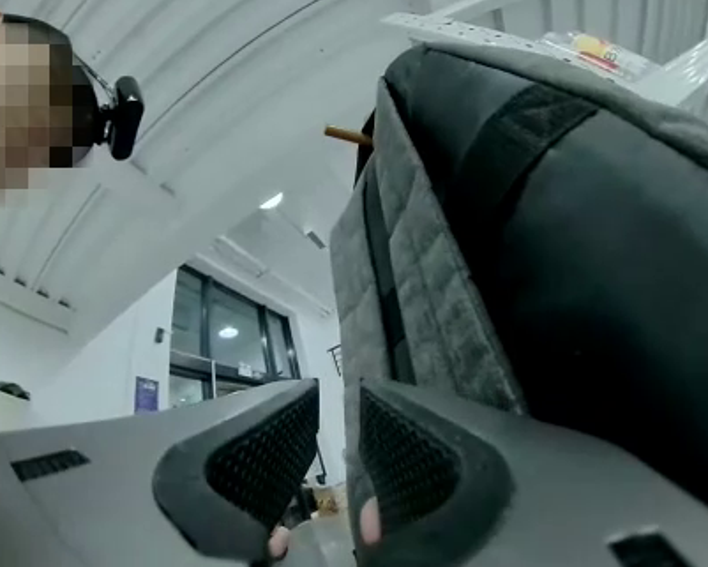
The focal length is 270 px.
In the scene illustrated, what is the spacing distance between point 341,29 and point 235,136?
764 millimetres

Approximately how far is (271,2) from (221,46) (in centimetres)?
29.5

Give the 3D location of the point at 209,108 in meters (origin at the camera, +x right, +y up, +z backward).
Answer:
(-0.716, 0.837, -1.029)

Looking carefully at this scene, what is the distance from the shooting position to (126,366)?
2.366 m

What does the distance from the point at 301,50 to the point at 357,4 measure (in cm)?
34.0

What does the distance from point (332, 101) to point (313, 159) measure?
0.367 metres

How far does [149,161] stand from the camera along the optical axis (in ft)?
3.733

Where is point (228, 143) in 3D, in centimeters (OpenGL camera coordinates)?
(-67.5, 73.0, -121.4)

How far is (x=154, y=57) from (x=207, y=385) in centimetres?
412.5

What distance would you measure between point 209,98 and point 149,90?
0.310 metres

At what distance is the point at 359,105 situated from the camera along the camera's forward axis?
1.244 m

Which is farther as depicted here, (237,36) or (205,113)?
(205,113)

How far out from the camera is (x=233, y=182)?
1411mm

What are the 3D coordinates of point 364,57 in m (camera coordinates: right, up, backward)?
(0.062, 1.100, -1.027)

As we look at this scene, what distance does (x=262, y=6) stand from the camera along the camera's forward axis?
2.362 feet

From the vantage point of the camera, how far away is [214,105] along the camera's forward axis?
3.360 feet

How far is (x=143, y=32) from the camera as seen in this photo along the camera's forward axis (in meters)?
0.652

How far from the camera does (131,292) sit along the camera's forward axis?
185.7 centimetres

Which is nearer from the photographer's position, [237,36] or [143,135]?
[237,36]

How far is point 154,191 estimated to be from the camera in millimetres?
1282
